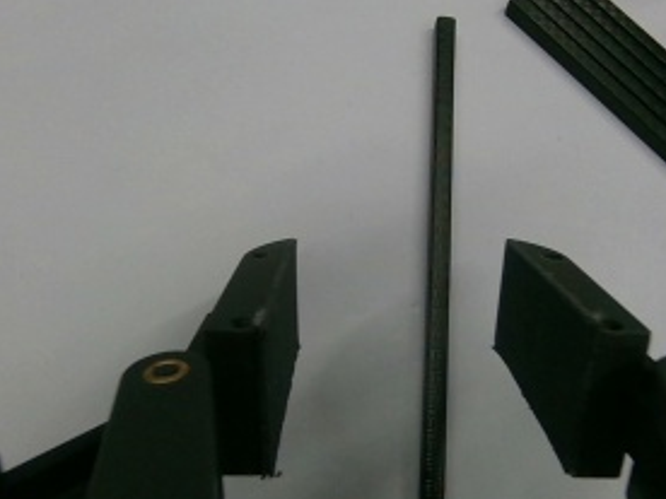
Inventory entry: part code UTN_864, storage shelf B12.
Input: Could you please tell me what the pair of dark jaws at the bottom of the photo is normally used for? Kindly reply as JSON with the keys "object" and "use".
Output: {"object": "gripper jaws", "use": "grasping and holding objects"}
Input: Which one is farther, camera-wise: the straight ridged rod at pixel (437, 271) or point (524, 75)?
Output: Point (524, 75)
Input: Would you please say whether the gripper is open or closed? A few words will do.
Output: It is open.
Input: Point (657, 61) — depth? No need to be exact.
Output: 16 centimeters
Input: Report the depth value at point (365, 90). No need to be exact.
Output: 16 centimeters
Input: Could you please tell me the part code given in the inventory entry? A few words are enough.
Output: Part code UTN_864
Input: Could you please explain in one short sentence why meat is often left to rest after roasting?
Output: Resting helps the meat keep its juices when it is sliced.
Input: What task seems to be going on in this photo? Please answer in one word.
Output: Grasping
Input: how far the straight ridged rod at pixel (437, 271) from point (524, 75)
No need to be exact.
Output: 8 centimeters
